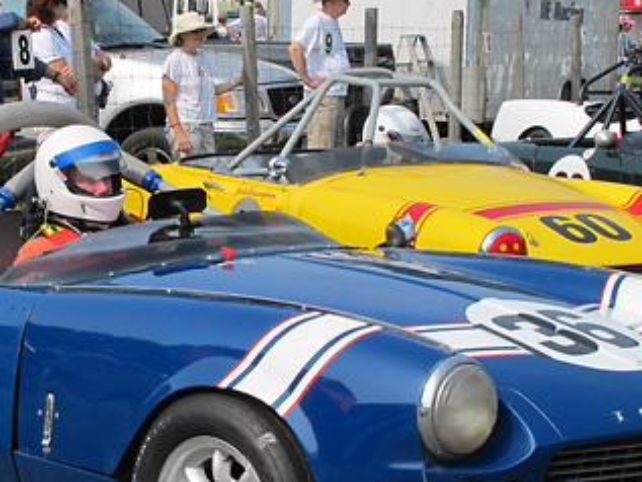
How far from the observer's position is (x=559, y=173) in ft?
28.1

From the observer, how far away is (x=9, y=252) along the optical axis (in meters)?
5.04

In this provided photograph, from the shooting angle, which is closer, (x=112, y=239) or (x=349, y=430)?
(x=349, y=430)

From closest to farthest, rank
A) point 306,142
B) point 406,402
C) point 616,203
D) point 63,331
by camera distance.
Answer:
point 406,402 → point 63,331 → point 616,203 → point 306,142

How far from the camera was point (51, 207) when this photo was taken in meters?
4.56

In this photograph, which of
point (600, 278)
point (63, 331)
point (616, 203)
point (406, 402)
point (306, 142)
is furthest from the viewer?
point (306, 142)

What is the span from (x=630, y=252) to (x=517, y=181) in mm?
1044

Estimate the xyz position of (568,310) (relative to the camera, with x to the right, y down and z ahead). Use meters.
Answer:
(0.71, 0.20, 3.88)

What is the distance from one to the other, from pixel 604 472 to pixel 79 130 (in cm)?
224

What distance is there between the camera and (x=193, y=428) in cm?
325

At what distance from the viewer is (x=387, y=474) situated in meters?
3.01

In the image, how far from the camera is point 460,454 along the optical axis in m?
3.02

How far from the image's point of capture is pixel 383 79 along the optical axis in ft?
25.7

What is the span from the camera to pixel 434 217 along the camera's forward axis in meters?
6.16

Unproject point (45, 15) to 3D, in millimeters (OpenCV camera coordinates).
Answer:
(-1805, -1483, 8664)

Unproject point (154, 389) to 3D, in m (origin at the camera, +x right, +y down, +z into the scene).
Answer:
(-0.42, 0.37, 3.33)

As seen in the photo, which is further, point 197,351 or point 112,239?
point 112,239

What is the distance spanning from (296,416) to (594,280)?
154 cm

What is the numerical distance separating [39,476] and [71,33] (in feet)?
17.4

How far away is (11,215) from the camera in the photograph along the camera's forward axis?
16.6ft

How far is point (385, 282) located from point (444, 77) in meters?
13.7

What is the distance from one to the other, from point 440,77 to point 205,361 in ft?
46.8

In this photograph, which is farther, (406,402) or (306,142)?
(306,142)
